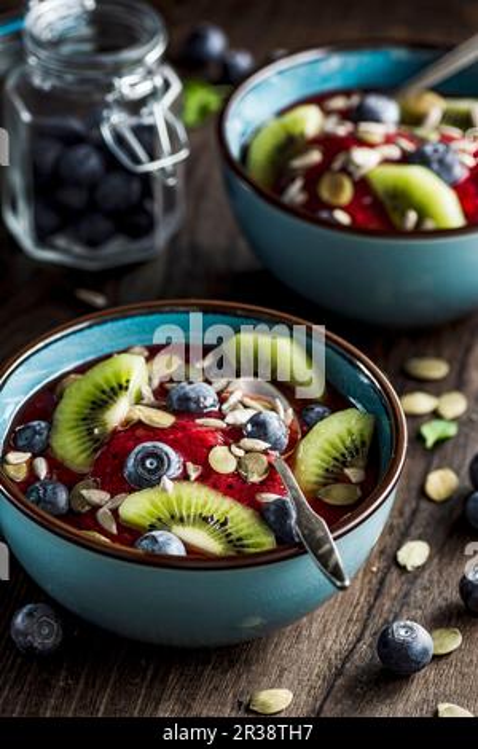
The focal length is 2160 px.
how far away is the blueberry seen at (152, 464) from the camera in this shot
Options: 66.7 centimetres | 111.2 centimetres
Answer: 66.7 centimetres
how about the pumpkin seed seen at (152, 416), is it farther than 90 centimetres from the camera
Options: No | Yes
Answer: No
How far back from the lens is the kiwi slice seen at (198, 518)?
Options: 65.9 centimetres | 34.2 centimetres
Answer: 65.9 centimetres
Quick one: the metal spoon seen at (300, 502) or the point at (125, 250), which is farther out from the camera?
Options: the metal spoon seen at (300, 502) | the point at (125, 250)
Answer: the point at (125, 250)
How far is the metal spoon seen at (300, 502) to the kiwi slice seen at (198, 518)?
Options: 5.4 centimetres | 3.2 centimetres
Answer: 3.2 centimetres
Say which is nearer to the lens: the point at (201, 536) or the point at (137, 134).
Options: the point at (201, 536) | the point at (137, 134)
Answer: the point at (201, 536)
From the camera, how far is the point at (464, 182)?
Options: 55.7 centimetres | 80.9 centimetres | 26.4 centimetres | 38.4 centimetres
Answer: 80.9 centimetres
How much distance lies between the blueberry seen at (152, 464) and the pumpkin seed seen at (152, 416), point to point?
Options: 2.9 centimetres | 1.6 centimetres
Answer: 2.9 centimetres
